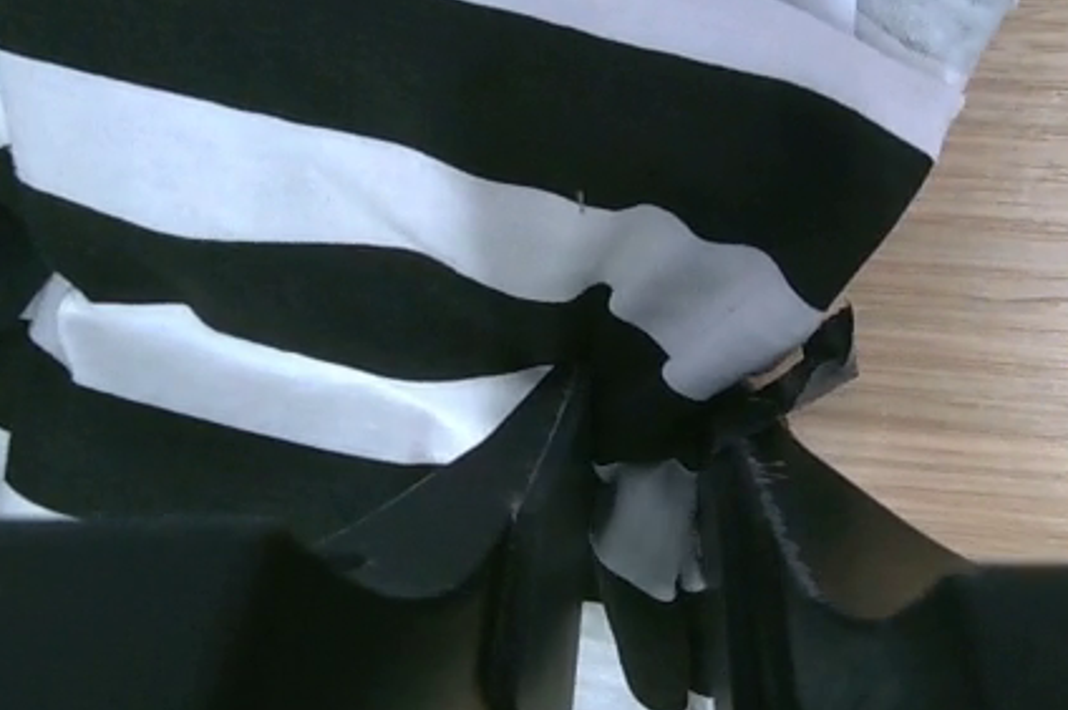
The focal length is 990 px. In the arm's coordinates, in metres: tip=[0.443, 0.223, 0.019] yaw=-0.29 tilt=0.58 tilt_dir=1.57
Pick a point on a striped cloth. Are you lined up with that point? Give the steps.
Striped cloth: at (358, 152)
Where the gripper would land: (642, 389)
Offset right in the image ≈ -0.032 m
Offset up in the image ≈ 0.040 m
Image right, in the arm's axes = (cos(yaw), sin(yaw)) = (cos(-0.29), sin(-0.29)) = (0.958, -0.286)
Image up, in the arm's axes = (-sin(yaw), cos(yaw)) = (0.286, 0.958)
Move = offset right × image right + offset up × image up = -0.032 × (0.958, -0.286) + 0.040 × (0.286, 0.958) = (-0.019, 0.047) m
Goal = tip + move = (0.443, 0.223) + (-0.019, 0.047) = (0.424, 0.270) m
Distance to move = √((-0.019)² + 0.047²) = 0.051 m
Lined up (within 0.02 m)? 0.051 ≥ 0.02, so no
